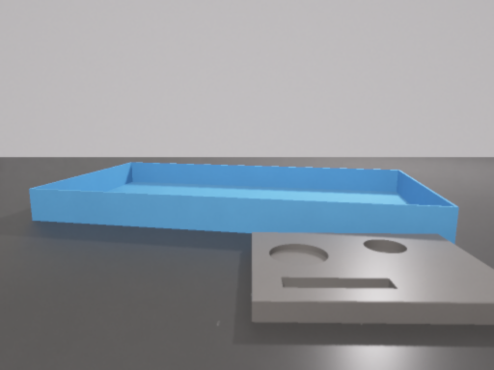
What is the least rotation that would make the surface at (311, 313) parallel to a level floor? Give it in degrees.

About 90°

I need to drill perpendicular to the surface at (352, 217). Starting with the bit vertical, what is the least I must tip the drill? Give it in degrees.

About 90°

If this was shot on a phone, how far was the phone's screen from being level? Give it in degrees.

About 79°

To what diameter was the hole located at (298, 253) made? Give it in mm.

About 41mm

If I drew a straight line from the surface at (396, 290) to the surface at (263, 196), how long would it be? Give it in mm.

About 292mm

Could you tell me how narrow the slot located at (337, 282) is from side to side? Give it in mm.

About 14mm

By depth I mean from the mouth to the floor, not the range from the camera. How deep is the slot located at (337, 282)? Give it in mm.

About 6mm

